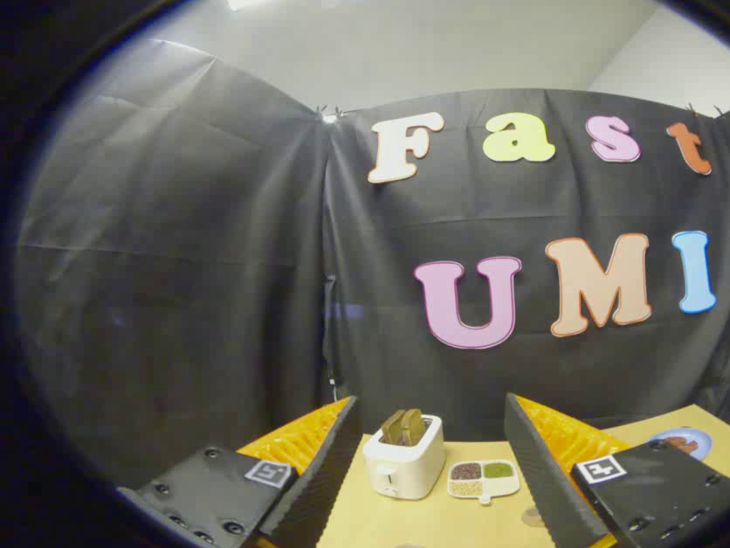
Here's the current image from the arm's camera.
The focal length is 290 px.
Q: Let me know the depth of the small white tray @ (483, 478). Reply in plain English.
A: The small white tray @ (483, 478) appears at a camera distance of 434 mm.
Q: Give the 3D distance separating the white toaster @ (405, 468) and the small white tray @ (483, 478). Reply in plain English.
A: As the crow flies, the white toaster @ (405, 468) to the small white tray @ (483, 478) is 213 mm.
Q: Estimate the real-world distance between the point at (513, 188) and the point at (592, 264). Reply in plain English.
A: The point at (513, 188) and the point at (592, 264) sit about 373 mm from each other.
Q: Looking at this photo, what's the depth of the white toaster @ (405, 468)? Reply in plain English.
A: The white toaster @ (405, 468) is at a depth of 405 mm.
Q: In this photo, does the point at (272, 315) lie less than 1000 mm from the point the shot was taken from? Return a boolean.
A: true
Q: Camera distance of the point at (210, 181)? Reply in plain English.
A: From the lens, the point at (210, 181) is about 615 mm away.
